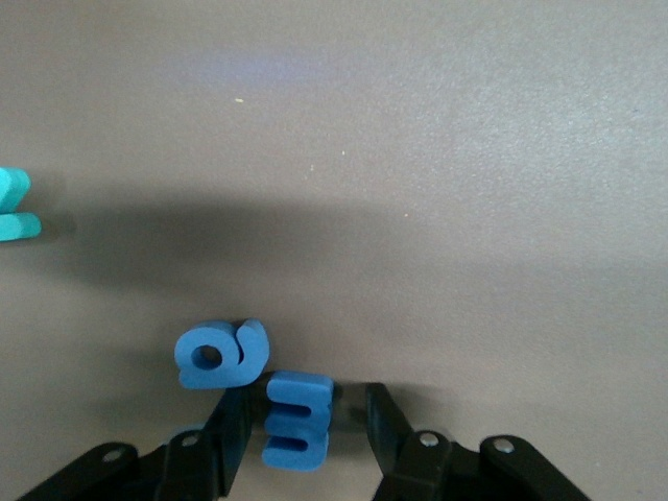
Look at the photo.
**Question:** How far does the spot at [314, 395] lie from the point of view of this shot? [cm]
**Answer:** Depth: 14.4 cm.

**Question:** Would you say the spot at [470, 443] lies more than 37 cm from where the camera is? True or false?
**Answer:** False

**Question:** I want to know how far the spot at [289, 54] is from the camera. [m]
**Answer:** 0.133 m or so.

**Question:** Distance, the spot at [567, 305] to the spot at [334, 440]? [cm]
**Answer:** It comes to 9.9 cm.

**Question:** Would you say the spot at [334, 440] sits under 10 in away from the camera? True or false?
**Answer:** True

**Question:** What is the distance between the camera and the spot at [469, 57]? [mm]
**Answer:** Close to 130 mm.

